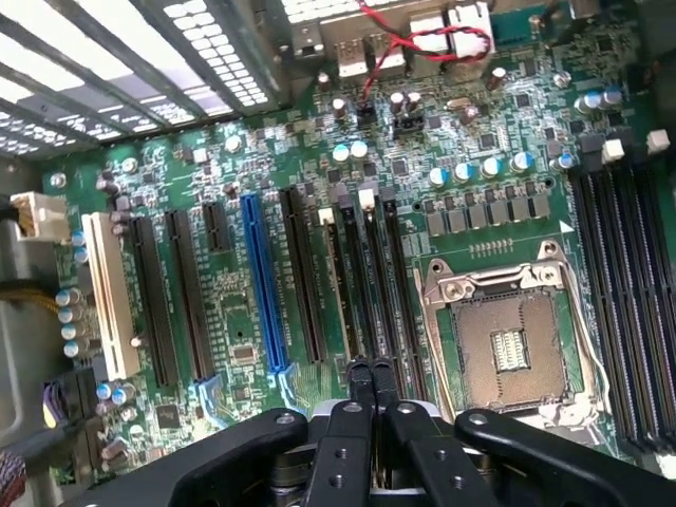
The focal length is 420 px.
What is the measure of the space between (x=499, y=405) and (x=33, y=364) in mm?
235

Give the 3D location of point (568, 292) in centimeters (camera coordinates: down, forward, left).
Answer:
(1.7, 20.4, -11.5)

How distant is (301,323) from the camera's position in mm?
216

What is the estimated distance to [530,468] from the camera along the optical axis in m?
0.09

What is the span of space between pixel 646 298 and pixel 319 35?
199 millimetres

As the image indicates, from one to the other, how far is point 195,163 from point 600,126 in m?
0.21

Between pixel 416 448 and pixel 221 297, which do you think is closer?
pixel 416 448

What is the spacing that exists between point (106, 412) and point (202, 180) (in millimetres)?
132

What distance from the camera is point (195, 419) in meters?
0.22

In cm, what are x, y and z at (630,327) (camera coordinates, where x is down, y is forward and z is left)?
(3.4, 20.0, -14.3)

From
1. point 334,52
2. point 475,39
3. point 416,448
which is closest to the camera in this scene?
point 416,448

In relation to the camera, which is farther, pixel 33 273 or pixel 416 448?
pixel 33 273

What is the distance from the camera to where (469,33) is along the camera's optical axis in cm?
18.0

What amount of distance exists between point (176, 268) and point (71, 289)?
6.3 centimetres

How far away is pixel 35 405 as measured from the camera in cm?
20.5

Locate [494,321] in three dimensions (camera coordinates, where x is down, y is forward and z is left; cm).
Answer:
(3.2, 20.6, -7.8)

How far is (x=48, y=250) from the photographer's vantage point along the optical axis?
0.736ft

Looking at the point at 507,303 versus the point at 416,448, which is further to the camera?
the point at 507,303

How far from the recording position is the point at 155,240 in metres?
0.22

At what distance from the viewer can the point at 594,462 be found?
8.3 cm

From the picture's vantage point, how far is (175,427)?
0.22 metres

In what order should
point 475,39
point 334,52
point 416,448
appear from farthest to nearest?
point 334,52, point 475,39, point 416,448

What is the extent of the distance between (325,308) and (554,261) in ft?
0.38
